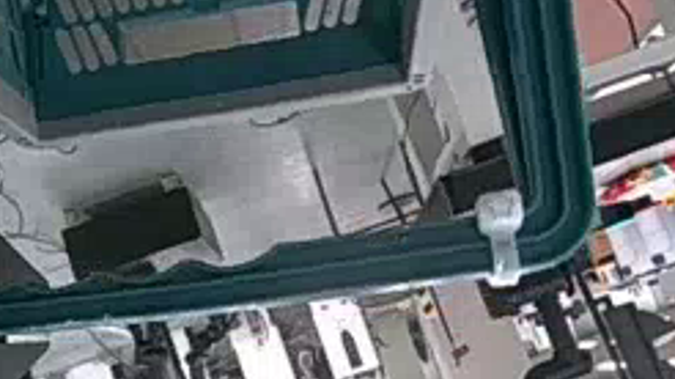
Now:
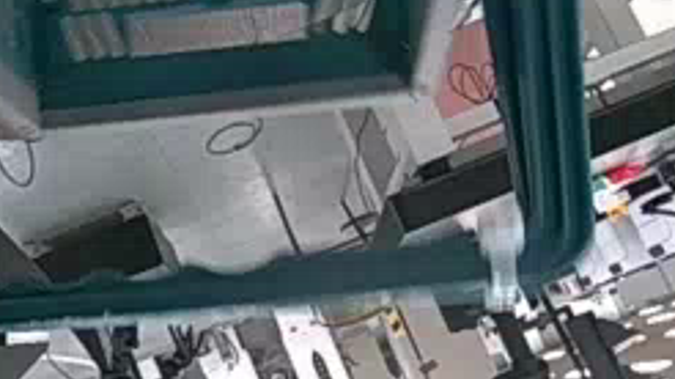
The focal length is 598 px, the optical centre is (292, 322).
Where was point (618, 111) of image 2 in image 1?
out of view
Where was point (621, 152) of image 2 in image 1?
out of view
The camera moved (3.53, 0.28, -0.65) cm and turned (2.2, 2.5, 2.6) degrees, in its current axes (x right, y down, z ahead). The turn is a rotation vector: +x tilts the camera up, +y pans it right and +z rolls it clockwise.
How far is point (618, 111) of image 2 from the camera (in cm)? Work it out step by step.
Match in image 1: out of view, so can't triangulate
Depth ≈ 141.0 cm
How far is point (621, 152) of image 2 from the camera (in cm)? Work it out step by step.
Match in image 1: out of view, so can't triangulate
Depth ≈ 146.5 cm
